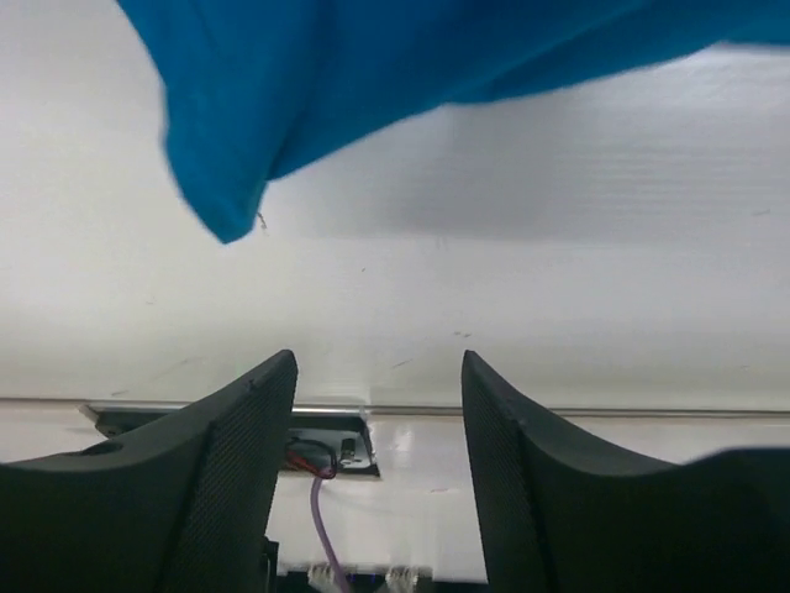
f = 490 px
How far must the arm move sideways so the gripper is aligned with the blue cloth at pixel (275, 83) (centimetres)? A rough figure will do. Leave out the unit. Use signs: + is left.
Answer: 3
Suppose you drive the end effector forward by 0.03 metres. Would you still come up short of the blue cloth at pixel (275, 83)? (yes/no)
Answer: yes
